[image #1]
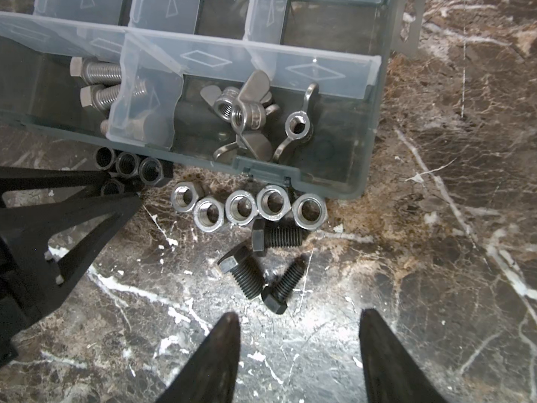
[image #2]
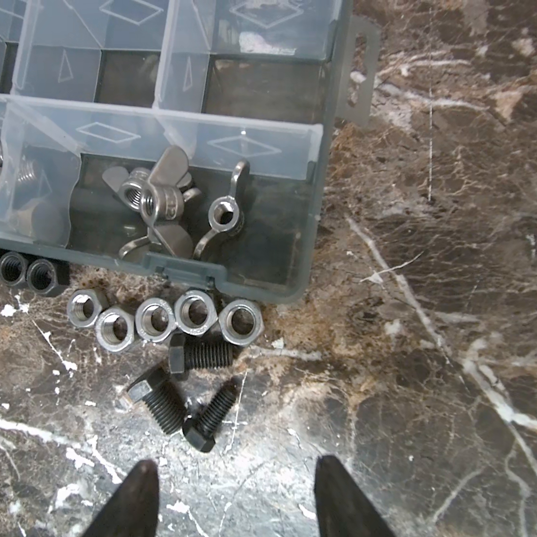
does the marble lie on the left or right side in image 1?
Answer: Right
